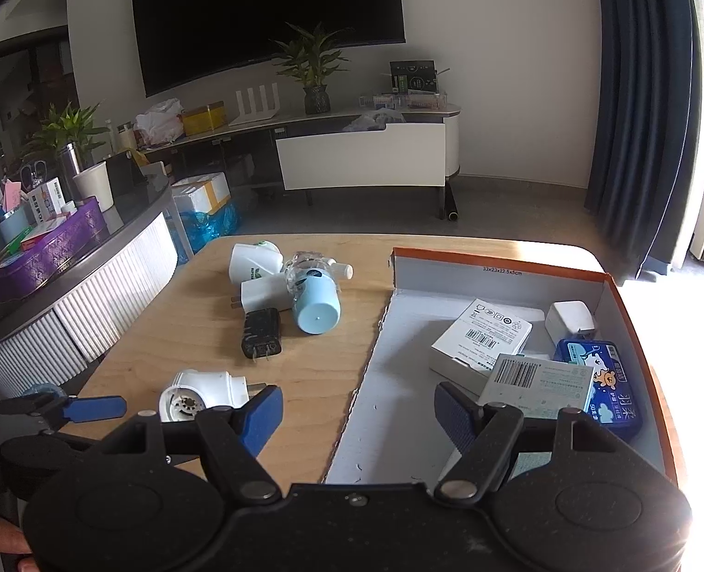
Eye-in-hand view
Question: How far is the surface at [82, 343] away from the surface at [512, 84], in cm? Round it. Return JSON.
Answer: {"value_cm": 169}

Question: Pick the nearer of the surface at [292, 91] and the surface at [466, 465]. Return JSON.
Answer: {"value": "surface at [466, 465]"}

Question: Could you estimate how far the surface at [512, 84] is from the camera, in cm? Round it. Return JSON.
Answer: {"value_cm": 119}

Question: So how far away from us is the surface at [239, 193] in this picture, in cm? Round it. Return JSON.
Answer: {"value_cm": 148}

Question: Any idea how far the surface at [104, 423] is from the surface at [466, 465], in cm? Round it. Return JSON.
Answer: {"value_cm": 32}

